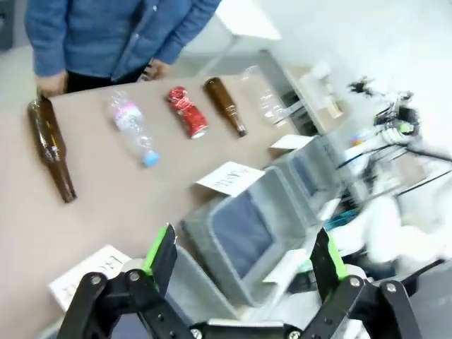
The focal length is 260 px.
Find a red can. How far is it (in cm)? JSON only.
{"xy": [195, 121], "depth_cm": 60.0}
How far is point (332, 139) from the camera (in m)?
1.861
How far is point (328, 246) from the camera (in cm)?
12.7
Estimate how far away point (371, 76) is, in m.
2.723
